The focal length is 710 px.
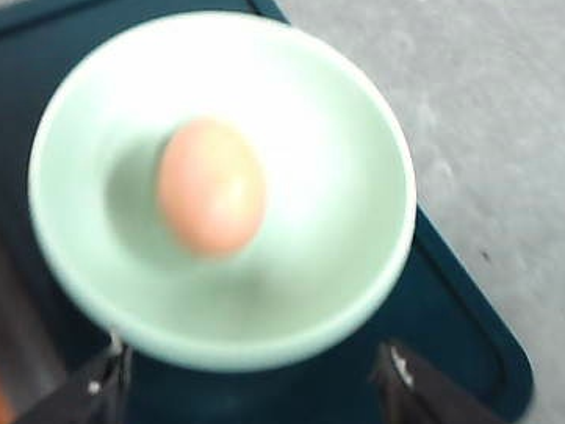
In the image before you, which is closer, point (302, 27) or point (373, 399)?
point (373, 399)

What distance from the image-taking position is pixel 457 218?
337mm

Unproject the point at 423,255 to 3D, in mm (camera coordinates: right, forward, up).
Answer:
(63, 321, -20)

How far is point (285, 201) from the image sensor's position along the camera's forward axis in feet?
1.015

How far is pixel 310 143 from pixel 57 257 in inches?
4.85

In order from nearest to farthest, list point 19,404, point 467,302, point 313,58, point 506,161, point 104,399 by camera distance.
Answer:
1. point 104,399
2. point 19,404
3. point 313,58
4. point 467,302
5. point 506,161

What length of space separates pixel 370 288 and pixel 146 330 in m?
0.078

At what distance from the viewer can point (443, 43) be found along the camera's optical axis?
374 mm

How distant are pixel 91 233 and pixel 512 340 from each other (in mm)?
182

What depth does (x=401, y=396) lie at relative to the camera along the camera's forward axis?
0.111 metres

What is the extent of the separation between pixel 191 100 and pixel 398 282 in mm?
120

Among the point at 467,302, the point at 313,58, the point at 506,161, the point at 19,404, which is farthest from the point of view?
the point at 506,161

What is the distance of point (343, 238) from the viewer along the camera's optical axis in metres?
0.285

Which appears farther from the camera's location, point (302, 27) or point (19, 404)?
point (302, 27)

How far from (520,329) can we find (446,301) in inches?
1.42

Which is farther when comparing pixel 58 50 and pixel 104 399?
pixel 58 50

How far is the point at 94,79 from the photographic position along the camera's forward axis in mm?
268

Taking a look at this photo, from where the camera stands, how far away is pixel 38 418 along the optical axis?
98 millimetres

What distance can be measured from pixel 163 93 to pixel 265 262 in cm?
8.3

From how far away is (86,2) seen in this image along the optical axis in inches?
13.25

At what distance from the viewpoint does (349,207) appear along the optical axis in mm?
291

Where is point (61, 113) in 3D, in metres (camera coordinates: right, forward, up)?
(-0.081, 0.258, 0.036)

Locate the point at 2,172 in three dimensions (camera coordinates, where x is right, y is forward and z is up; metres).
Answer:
(-0.119, 0.300, 0.017)
